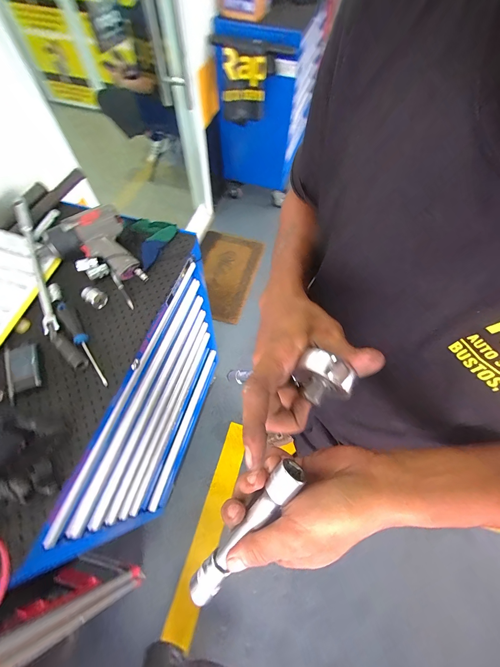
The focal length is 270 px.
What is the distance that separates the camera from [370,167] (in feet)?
0.721

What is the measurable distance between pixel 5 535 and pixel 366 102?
0.637 meters

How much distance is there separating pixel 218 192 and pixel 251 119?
0.467 metres

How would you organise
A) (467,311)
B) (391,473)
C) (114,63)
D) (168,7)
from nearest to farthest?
(467,311)
(391,473)
(168,7)
(114,63)

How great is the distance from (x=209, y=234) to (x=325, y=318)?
6.536ft

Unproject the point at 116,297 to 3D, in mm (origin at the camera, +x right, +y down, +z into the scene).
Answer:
(-276, -75, 566)

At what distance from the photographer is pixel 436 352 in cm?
23.1

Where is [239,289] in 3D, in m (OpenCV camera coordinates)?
(-0.065, -0.279, 1.736)

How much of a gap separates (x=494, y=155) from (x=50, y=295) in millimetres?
656

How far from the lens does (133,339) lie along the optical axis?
529mm

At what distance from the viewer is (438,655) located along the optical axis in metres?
1.080

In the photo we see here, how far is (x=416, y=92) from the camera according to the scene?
17.8cm

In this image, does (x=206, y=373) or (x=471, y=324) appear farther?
(x=206, y=373)

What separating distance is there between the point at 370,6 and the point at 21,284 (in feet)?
2.190

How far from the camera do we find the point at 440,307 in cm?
20.6

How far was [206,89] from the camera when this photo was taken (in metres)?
1.423

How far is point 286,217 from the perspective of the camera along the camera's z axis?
38.7 cm

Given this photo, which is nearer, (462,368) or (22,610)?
(462,368)

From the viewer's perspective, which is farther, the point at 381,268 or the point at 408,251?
the point at 381,268

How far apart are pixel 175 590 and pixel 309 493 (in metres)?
1.306

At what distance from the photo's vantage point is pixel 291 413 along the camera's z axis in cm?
22.8

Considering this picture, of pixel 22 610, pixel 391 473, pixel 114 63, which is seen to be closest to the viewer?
pixel 391 473

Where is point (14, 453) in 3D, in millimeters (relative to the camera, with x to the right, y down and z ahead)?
(-344, 176, 400)
